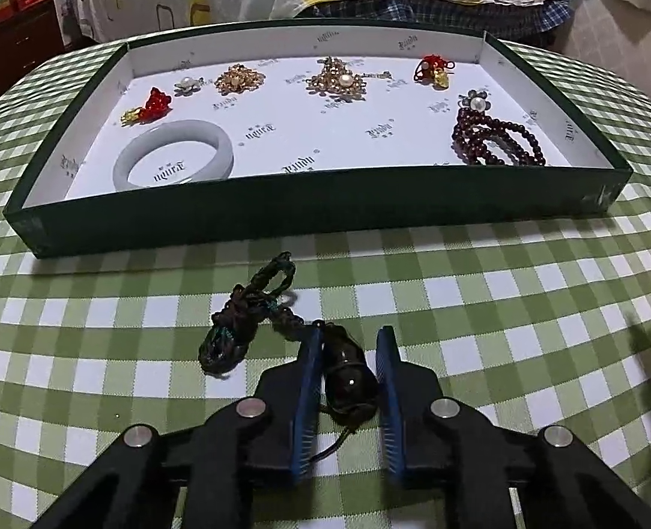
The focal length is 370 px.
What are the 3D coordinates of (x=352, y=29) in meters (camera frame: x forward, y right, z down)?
(0.268, 0.020, -0.198)

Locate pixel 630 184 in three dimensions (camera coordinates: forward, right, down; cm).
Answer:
(19.8, 22.2, -5.6)

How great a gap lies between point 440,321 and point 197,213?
0.344 ft

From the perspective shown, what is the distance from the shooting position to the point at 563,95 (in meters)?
0.199

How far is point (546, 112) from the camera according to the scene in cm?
21.9

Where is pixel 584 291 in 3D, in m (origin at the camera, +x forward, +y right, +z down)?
(0.146, 0.123, 0.015)

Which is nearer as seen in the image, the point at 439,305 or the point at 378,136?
the point at 439,305

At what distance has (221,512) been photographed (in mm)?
52

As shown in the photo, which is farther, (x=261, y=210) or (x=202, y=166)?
(x=202, y=166)

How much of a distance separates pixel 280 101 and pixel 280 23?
0.093m

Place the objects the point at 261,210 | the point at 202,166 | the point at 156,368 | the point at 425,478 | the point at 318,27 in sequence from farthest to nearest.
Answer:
the point at 318,27, the point at 202,166, the point at 261,210, the point at 156,368, the point at 425,478

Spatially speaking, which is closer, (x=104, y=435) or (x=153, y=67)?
(x=104, y=435)

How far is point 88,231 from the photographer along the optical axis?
139 millimetres

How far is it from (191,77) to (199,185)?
16.6 cm

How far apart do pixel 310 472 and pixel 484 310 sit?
0.092 metres

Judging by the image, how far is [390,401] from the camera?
8.4 centimetres

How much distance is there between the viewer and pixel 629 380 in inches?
4.60

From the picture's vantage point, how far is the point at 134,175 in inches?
7.25

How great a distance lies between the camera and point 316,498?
0.326 ft

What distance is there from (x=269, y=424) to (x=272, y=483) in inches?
0.57

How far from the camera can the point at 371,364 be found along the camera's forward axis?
128 millimetres

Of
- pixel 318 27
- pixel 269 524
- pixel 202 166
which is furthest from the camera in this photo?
pixel 318 27

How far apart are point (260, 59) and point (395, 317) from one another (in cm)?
25.1
